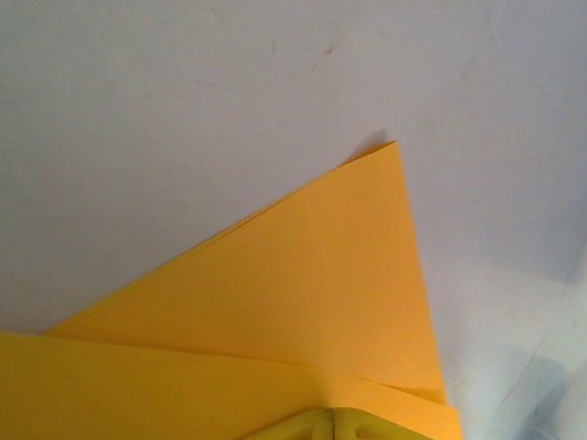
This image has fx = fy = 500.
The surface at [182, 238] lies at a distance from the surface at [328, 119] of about 0.03 m.
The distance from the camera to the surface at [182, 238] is 0.07 m.
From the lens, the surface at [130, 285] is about 0.06 m away.
